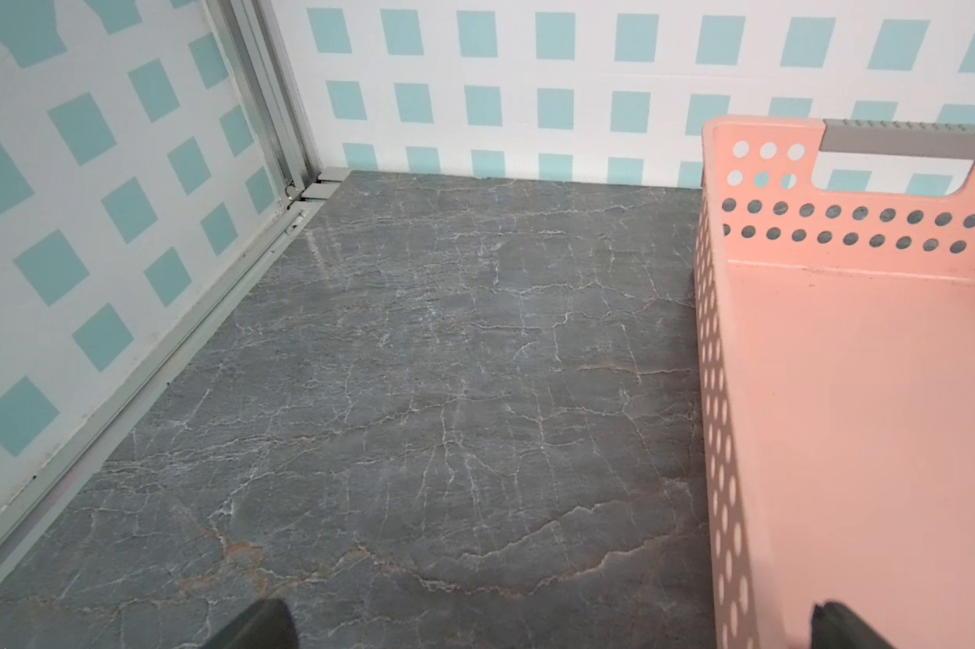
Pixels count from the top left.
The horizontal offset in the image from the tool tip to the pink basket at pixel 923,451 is 16.9cm right.
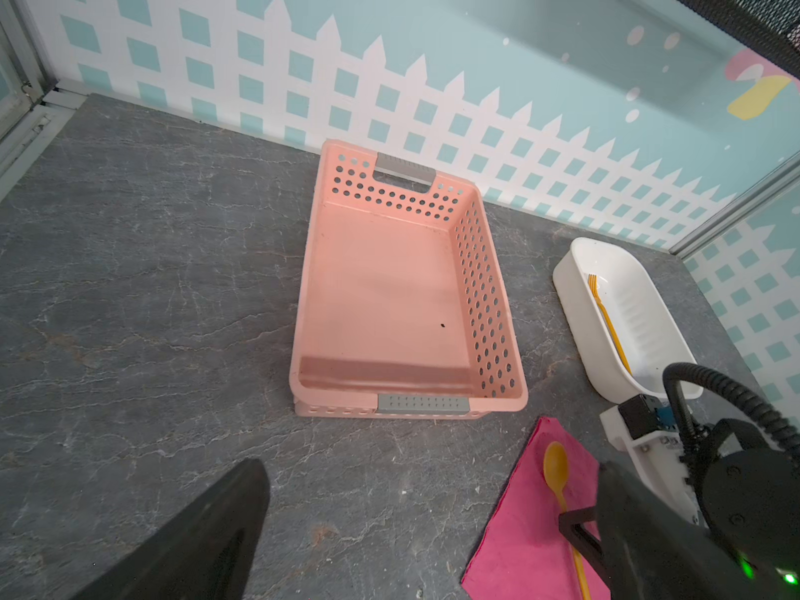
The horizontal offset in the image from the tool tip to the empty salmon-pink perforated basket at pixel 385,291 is 4.9cm left.
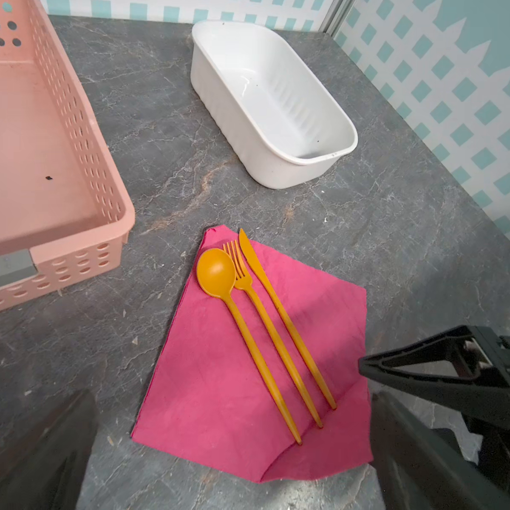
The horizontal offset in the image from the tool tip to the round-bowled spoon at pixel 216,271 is 1.1cm left.
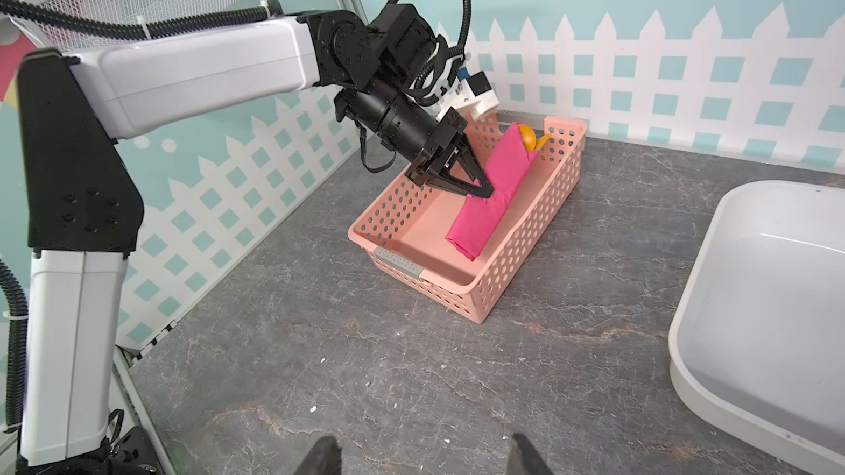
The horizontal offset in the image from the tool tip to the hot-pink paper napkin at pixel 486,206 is 8.7cm right.
